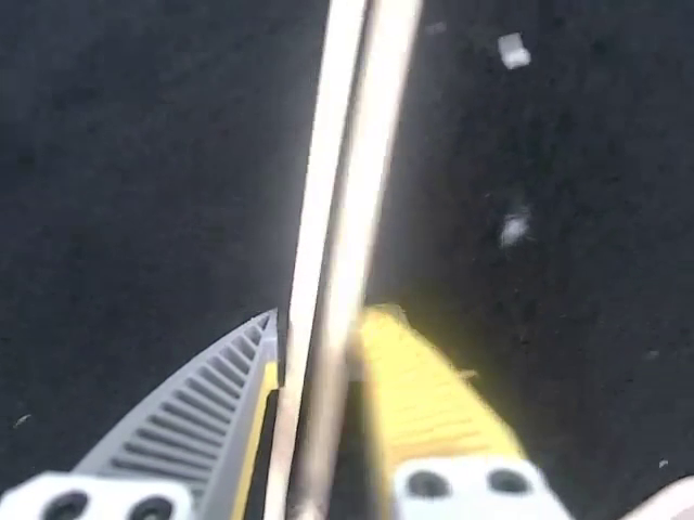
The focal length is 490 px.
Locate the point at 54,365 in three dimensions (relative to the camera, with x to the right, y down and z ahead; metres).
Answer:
(-0.081, 0.032, 0.144)

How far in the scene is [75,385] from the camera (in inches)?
5.80

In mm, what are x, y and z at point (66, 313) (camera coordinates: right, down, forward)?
(-75, 17, 138)

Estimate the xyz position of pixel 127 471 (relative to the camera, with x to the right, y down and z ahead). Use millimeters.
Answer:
(-33, 35, 79)

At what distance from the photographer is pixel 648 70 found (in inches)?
4.96

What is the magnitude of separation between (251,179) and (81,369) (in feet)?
0.252

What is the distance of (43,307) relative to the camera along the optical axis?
5.38 inches

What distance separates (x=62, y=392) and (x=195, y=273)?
0.057m

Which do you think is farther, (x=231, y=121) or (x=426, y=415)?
(x=231, y=121)

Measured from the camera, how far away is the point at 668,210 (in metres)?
0.141

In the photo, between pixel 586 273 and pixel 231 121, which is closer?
pixel 231 121

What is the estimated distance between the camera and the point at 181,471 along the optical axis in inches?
3.16

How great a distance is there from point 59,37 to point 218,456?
9.8cm

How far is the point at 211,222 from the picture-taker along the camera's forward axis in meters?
0.132

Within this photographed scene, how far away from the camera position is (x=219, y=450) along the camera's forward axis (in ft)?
0.283

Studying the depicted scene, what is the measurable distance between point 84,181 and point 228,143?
0.037 metres

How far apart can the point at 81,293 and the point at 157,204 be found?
0.034 metres

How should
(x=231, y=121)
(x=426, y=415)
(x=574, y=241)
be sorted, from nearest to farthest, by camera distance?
1. (x=426, y=415)
2. (x=231, y=121)
3. (x=574, y=241)

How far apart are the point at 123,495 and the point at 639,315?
0.495 feet

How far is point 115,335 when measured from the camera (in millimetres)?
142

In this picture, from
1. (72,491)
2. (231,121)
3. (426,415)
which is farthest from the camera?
(231,121)

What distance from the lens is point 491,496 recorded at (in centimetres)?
7.2

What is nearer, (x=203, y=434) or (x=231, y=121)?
(x=203, y=434)
